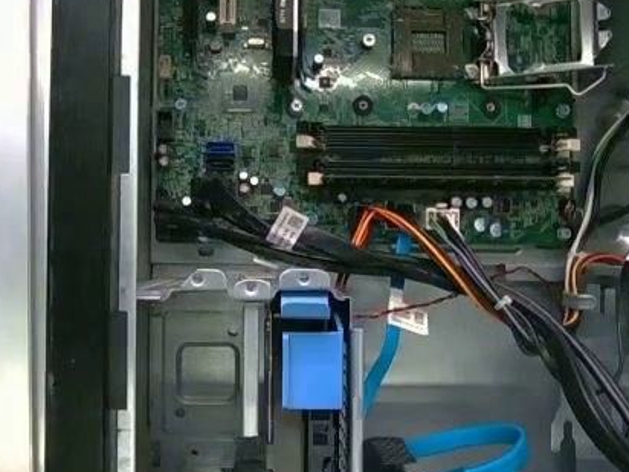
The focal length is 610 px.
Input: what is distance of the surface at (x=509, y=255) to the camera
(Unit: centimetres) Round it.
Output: Close to 36 centimetres.
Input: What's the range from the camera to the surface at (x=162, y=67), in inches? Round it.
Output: Maybe 13 inches.
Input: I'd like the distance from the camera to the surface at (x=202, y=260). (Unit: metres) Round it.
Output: Maybe 0.35 metres.
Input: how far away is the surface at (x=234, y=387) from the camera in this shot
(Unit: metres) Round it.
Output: The surface at (x=234, y=387) sits about 0.36 metres away.
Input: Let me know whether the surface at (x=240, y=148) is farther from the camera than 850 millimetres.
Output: no
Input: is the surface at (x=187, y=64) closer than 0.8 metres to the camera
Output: yes
